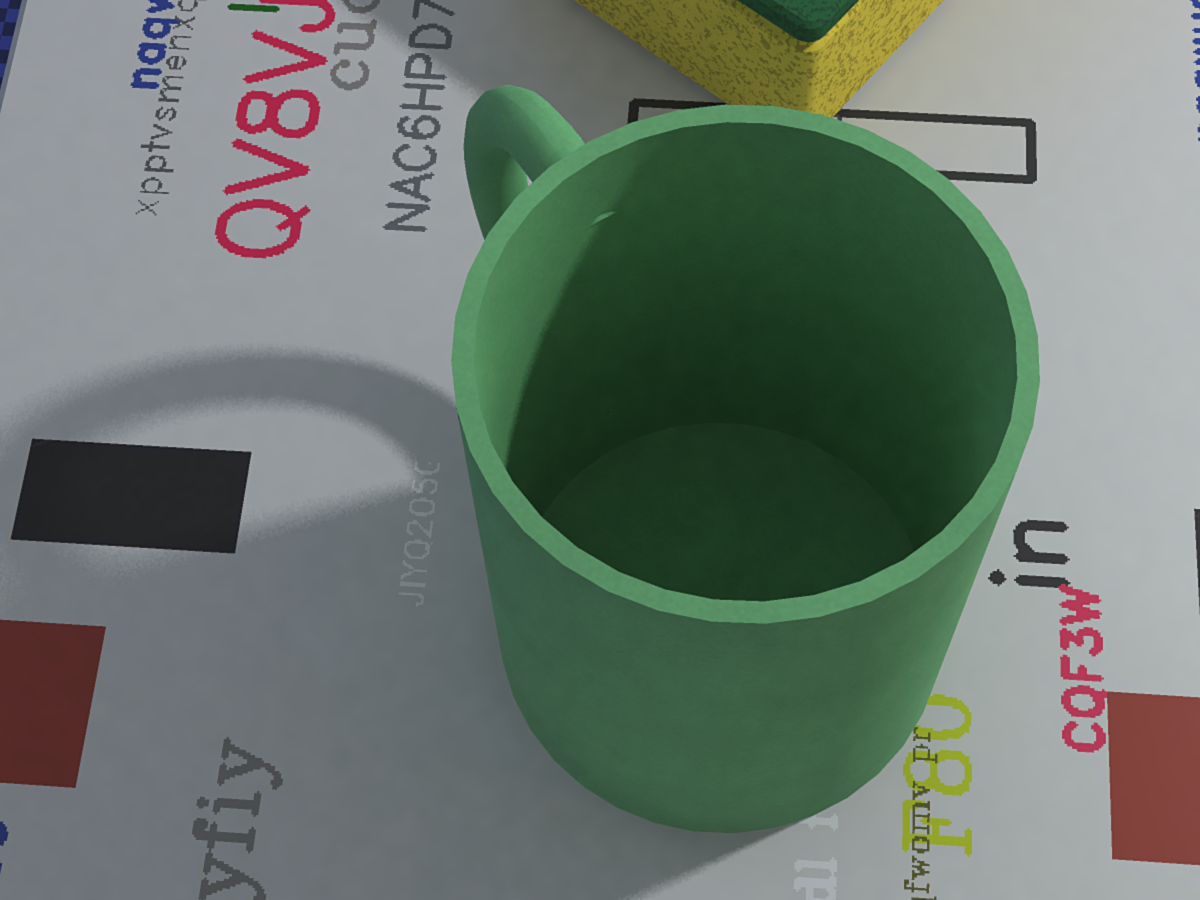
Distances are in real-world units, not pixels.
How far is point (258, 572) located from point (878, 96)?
156 millimetres

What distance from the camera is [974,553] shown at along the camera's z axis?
0.279 m

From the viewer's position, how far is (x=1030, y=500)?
37.8 cm

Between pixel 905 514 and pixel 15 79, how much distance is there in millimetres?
202

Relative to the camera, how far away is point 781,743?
1.012ft

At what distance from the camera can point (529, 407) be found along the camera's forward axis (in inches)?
13.14

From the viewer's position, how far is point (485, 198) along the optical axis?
347mm

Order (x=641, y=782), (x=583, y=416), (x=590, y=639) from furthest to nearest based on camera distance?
(x=583, y=416) > (x=641, y=782) > (x=590, y=639)

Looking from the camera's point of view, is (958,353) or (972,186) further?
(972,186)

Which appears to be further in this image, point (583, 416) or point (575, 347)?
point (583, 416)

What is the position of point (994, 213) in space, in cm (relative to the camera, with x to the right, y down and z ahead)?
(7.7, -4.6, 40.4)

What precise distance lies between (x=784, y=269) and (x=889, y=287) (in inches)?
0.76

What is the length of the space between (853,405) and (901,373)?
24 millimetres

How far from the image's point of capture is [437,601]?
371 millimetres

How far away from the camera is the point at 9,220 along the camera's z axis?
1.338ft

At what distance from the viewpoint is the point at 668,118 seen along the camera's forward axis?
294 mm

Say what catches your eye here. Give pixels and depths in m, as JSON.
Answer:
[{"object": "mug", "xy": [730, 444], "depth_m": 0.379}]

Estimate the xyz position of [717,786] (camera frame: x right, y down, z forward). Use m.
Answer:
(0.019, 0.053, 0.327)
